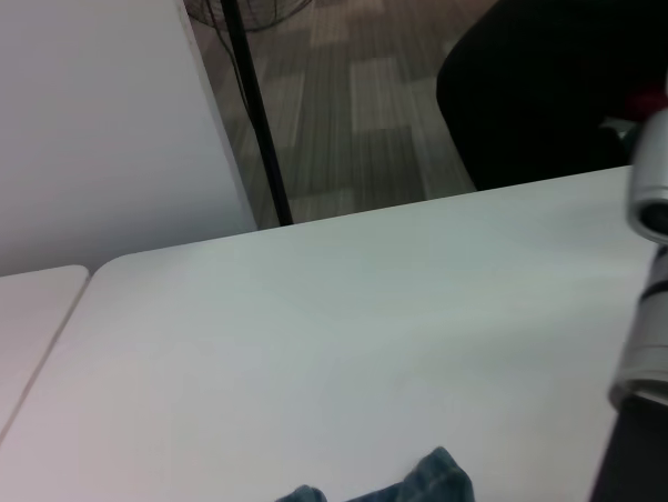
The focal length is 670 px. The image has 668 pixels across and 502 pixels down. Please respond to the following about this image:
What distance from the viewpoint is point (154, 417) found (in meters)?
0.486

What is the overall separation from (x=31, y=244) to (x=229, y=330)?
30.9 centimetres

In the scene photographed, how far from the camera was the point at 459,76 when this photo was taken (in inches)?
32.97

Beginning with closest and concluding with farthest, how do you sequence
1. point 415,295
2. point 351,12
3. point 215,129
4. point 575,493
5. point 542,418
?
point 575,493 → point 542,418 → point 415,295 → point 215,129 → point 351,12

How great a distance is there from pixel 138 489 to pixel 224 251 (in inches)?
10.76

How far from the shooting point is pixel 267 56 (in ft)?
11.135

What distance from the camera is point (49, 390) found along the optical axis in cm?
53.9

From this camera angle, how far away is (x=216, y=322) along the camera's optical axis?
56.5 cm

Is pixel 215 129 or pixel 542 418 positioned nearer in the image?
pixel 542 418

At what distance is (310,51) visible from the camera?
3.286 meters

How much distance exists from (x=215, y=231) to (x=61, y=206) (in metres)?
0.160

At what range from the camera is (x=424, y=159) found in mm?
2094

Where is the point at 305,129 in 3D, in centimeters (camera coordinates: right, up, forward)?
(-10.5, 45.0, 250.6)

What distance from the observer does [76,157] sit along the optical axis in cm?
68.4

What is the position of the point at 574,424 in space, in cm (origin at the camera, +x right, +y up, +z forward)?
(14.0, -10.2, 39.8)

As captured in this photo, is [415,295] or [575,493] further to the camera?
[415,295]

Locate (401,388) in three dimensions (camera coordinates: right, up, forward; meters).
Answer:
(0.045, -0.092, 0.454)

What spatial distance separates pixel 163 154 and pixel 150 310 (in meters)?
0.172

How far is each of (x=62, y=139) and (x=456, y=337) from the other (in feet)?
1.441

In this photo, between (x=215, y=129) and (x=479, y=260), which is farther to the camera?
(x=215, y=129)

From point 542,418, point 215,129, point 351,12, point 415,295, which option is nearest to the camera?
point 542,418

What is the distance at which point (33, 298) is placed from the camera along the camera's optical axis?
2.181ft

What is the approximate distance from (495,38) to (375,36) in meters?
2.569
